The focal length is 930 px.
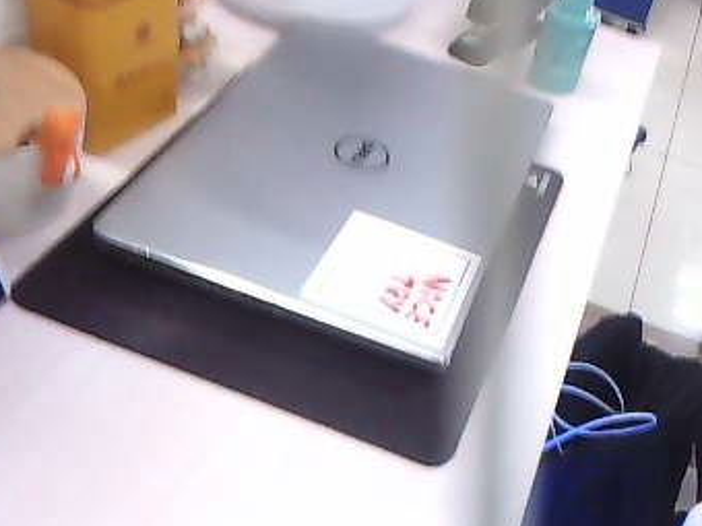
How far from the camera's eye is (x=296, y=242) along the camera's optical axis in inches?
23.55

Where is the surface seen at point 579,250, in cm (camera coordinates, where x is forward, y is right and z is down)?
(65.7, 16.3, -0.9)

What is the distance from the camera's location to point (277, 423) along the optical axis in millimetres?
514

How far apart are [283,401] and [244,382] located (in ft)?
0.08

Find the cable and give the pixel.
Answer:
(608, 428)

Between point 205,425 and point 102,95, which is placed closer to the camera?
point 205,425

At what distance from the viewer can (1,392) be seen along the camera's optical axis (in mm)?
508

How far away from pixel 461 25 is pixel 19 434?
21.92 inches

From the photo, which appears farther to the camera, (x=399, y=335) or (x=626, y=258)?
(x=626, y=258)

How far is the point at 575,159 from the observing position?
742mm

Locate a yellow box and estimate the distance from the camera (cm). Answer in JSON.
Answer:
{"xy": [104, 11], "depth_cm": 60.6}

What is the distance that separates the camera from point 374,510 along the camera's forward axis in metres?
0.48

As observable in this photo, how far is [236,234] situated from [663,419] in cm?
65.0

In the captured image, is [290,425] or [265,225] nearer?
[290,425]

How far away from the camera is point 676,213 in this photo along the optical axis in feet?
6.79

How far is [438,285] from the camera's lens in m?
0.58

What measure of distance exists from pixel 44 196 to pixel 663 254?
1609 mm

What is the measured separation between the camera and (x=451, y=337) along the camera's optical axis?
554 millimetres

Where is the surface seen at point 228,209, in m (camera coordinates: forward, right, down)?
(0.614, -0.078, -0.034)

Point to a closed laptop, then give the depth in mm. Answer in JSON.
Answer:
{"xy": [325, 199], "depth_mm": 634}
